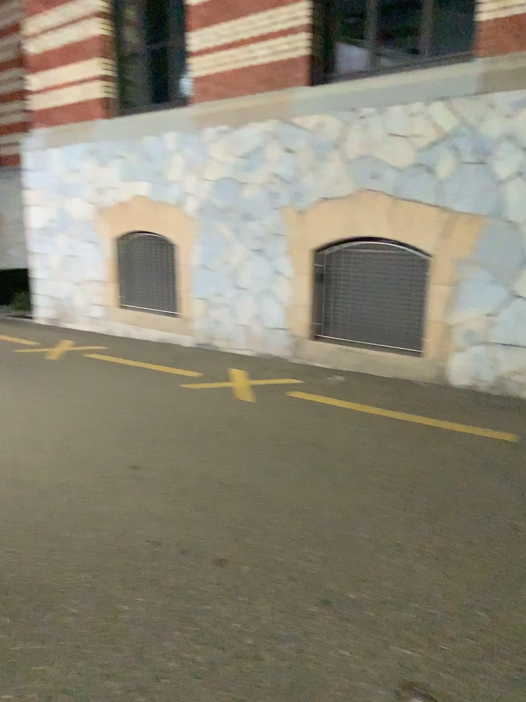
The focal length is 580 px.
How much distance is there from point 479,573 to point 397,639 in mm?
610

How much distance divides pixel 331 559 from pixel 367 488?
2.56 ft

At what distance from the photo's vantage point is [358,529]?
3002 millimetres

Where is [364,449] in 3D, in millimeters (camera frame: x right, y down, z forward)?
(707, 734, 4016)

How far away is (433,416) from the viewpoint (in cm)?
460

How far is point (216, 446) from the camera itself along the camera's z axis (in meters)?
4.14

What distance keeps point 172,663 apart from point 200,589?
44 centimetres

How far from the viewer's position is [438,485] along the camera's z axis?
346 cm

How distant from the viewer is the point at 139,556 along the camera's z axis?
282 centimetres

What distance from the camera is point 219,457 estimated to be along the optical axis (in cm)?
395

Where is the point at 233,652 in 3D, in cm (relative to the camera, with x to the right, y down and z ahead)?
(-11, 116, 218)

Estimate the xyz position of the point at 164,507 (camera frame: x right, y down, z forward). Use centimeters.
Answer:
(-55, 93, 331)

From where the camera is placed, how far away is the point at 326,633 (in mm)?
2260

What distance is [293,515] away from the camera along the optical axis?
317 cm

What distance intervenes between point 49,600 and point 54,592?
0.17ft

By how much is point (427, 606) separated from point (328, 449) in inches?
66.2

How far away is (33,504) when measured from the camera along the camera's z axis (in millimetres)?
3387
